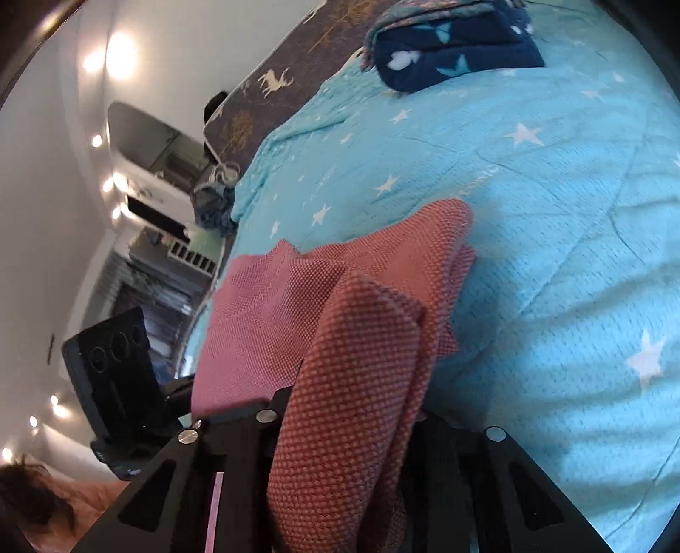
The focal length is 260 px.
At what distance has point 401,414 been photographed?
69 mm

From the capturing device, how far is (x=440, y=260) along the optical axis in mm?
89

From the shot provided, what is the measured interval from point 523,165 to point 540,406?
123 mm

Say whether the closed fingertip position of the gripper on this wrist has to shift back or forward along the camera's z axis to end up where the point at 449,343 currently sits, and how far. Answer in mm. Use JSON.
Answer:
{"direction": "back", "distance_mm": 28}

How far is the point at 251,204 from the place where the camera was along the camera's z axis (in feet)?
3.065

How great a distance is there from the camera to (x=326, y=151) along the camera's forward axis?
0.359m

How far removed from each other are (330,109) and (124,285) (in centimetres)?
503.1

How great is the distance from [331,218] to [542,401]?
0.211 metres

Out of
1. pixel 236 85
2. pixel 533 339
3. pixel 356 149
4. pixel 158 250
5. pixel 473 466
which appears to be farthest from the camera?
pixel 158 250

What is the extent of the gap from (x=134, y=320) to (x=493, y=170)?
26.7cm

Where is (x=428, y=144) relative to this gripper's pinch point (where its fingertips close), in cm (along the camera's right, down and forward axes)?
(6.6, -15.6, 4.1)

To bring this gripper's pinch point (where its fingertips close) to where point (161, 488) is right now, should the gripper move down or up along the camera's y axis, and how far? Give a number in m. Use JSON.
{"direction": "down", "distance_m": 0.018}

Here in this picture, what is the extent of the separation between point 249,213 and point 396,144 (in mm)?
858

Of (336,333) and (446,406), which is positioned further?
(446,406)

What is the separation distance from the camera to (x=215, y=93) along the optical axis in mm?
1060

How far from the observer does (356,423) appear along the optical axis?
0.200 ft

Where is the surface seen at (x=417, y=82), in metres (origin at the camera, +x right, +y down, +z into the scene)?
(0.084, -0.238, 0.207)

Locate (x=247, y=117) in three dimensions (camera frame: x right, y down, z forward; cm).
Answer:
(-47.7, -91.1, 101.9)

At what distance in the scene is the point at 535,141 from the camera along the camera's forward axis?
0.103 metres

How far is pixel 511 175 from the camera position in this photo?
0.111 meters

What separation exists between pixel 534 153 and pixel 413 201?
0.087 m

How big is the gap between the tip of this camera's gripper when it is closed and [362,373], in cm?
6.7

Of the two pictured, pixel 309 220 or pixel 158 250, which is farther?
pixel 158 250

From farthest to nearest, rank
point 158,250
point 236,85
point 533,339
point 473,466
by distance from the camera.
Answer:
1. point 158,250
2. point 236,85
3. point 533,339
4. point 473,466

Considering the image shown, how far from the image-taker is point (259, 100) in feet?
3.079

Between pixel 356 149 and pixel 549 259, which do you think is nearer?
pixel 549 259

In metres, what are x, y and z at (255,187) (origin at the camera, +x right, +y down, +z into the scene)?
(-0.354, -0.452, 0.958)
